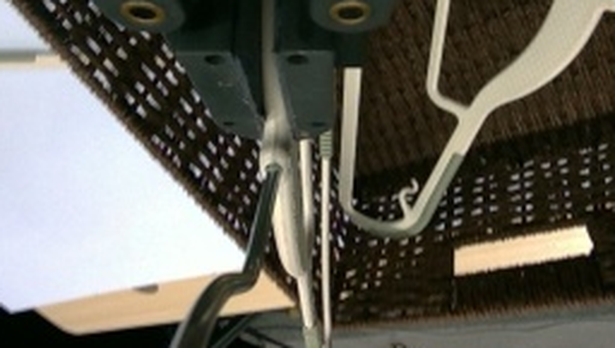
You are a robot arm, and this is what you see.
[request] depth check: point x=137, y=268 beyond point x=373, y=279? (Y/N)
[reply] Y
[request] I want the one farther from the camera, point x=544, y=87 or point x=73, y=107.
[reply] Point x=73, y=107, by depth.
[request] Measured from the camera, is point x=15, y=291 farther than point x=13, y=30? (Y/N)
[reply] Y
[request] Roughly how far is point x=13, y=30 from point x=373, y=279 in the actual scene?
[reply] roughly 0.317 m
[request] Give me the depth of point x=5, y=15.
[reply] The depth is 0.376 m.
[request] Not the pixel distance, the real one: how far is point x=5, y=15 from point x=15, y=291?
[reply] 0.453 m or so.
